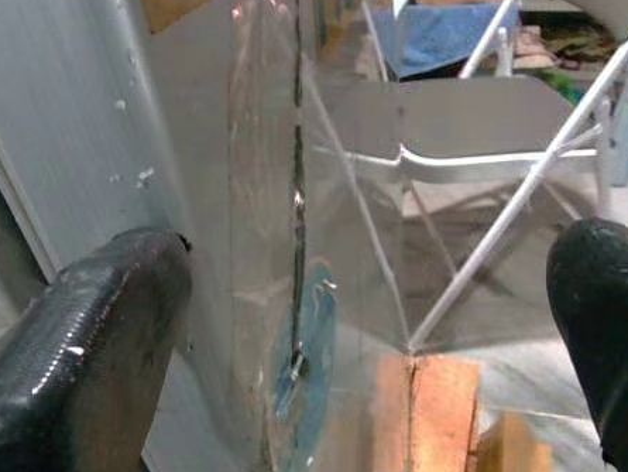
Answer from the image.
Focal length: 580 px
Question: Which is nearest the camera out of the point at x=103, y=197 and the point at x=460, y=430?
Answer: The point at x=103, y=197

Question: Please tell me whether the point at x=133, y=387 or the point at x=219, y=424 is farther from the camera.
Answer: The point at x=219, y=424

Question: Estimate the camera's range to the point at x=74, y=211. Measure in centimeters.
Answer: About 10.1 cm

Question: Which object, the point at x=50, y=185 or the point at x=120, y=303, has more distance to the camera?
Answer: The point at x=50, y=185

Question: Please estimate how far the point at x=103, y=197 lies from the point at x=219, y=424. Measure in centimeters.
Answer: About 5.7 cm

